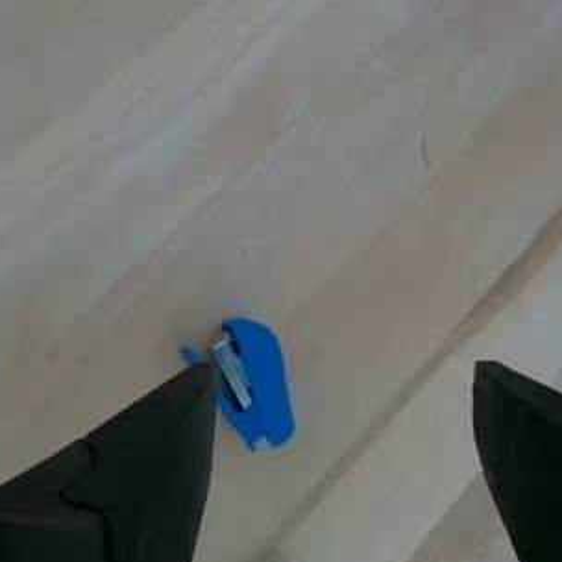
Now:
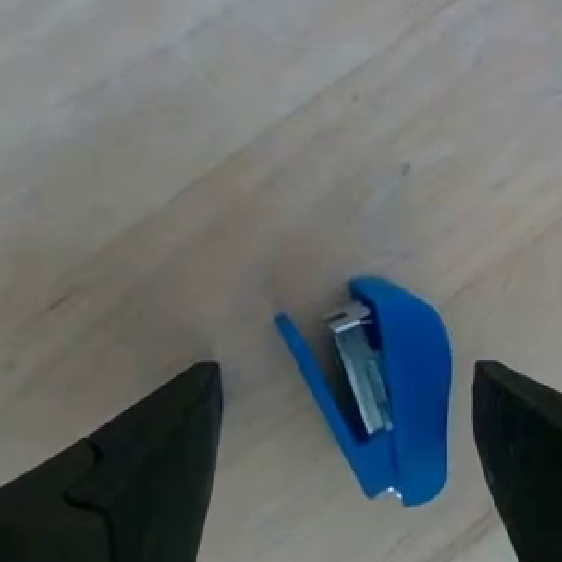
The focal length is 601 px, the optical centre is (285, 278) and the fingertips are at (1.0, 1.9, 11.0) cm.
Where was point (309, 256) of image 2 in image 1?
[197, 309]
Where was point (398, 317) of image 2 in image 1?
[249, 335]
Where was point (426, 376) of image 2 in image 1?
[272, 369]
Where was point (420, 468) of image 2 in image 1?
[277, 422]
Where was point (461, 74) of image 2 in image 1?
[267, 196]
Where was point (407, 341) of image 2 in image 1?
[257, 349]
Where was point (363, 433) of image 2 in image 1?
[240, 407]
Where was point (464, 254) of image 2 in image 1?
[289, 296]
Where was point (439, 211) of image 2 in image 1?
[269, 273]
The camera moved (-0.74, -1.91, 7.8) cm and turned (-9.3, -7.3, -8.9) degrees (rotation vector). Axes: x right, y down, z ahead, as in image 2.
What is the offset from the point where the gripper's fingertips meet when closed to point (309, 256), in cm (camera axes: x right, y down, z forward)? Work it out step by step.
In image 1: (197, 309)
Lens distortion: small
Without the rotation = (197, 309) rotated by (9.3, 7.3, 8.9) degrees = (278, 204)
Disparity in y = 204 - 256 = -52 px
Pixels from centre = 204 - 278 = -74 px
Depth = (focal length * move down - pixels from centre * move ahead) / disparity = (601 * (-1.91) - (-74) * 7.8) / (-52) = (-1147.91 - (-577.2)) / (-52) = -570.71 / (-52) = 11.0 cm
Right of the camera = (x - centre x) * depth / focal length = (309 - 285) * 11.0 / 601 = 0.4 cm
Down from the camera = (y - centre y) * depth / focal length = (256 - 278) * 11.0 / 601 = -0.4 cm
Offset = (right, down, depth) - fingertips = (0.4, -0.4, 11.0) - (1.0, 1.9, 11.0) = (-0.6, -2.3, 0.0) cm
Between the fingers? no
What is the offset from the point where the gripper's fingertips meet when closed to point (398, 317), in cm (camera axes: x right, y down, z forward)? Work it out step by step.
In image 1: (249, 335)
Lens distortion: small
Without the rotation = (249, 335) rotated by (9.3, 7.3, 8.9) degrees = (325, 237)
Disparity in y = 237 - 317 = -80 px
Pixels from centre = 237 - 278 = -41 px
Depth = (focal length * move down - pixels from centre * move ahead) / disparity = (601 * (-1.91) - (-41) * 7.8) / (-80) = (-1147.91 - (-319.8)) / (-80) = -828.11 / (-80) = 10.4 cm
Right of the camera = (x - centre x) * depth / focal length = (398 - 285) * 10.4 / 601 = 2.0 cm
Down from the camera = (y - centre y) * depth / focal length = (317 - 278) * 10.4 / 601 = 0.7 cm
Offset = (right, down, depth) - fingertips = (2.0, 0.7, 10.4) - (1.0, 1.9, 11.0) = (1.0, -1.2, -0.6) cm
Between the fingers? maybe
